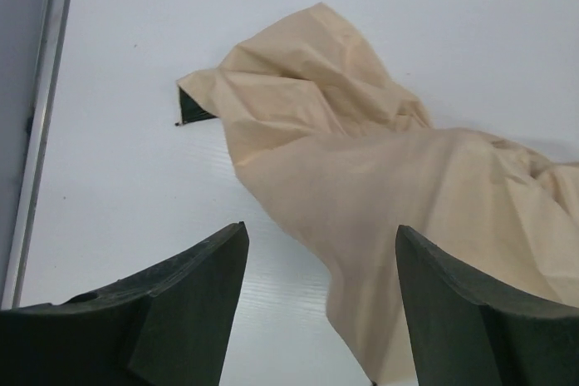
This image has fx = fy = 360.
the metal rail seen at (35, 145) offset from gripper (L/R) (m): 0.32 to the left
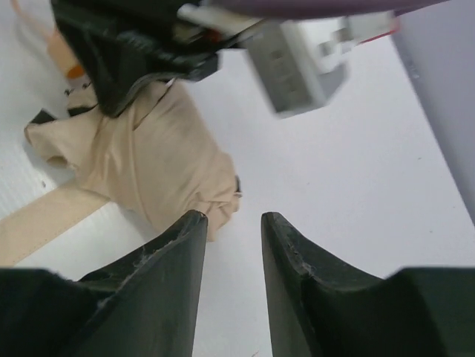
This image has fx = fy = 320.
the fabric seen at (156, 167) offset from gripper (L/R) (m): 0.06 to the left
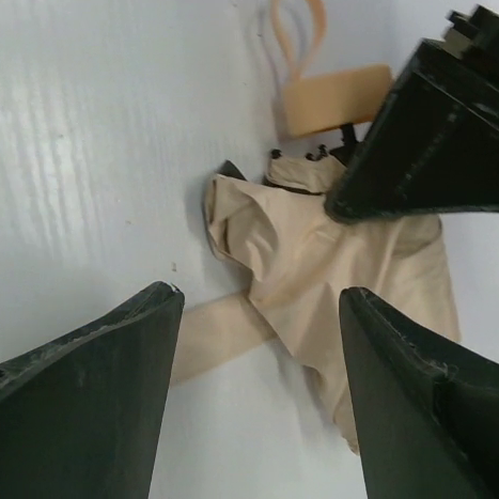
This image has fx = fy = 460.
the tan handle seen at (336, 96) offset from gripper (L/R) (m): 0.03 to the right
